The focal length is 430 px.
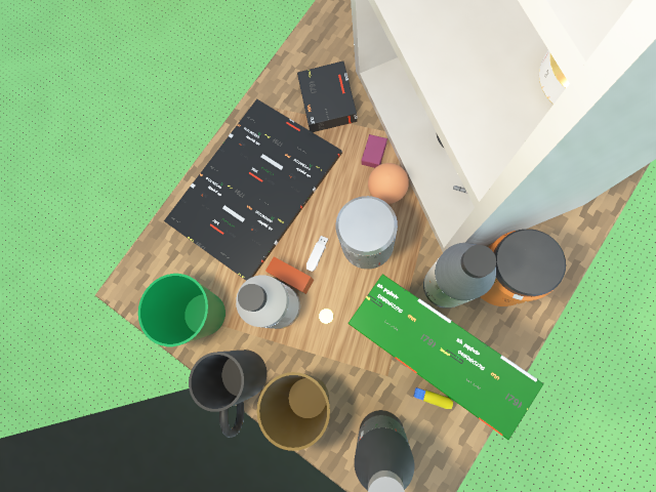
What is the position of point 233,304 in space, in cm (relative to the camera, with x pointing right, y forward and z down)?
(-13.7, 61.9, 8.5)

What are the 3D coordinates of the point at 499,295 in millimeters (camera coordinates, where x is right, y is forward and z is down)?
(204, 510, 59)

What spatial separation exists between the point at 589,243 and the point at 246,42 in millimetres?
1602

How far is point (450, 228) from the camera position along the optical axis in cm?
59.3

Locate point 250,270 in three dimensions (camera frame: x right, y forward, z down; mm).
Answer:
(-111, 617, 35)

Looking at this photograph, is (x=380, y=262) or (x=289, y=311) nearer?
(x=289, y=311)

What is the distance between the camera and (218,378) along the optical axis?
58.3 cm

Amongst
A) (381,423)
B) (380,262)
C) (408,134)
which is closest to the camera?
(381,423)

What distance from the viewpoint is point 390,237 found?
1.654 feet

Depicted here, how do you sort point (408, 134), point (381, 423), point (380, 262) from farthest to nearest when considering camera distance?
point (408, 134) > point (380, 262) > point (381, 423)

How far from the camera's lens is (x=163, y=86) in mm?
1762

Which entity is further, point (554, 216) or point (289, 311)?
point (554, 216)

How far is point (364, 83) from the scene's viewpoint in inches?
25.83

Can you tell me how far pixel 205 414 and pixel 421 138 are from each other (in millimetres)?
1002

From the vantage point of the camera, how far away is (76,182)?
5.608ft

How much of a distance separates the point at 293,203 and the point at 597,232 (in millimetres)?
424

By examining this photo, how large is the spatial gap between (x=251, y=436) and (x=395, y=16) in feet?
3.977

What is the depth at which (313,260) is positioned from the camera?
2.004 ft

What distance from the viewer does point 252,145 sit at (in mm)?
659

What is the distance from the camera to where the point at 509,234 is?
1.586 ft

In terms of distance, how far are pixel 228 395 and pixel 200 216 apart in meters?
0.260

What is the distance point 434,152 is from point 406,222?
0.110m

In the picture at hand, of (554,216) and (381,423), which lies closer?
(381,423)
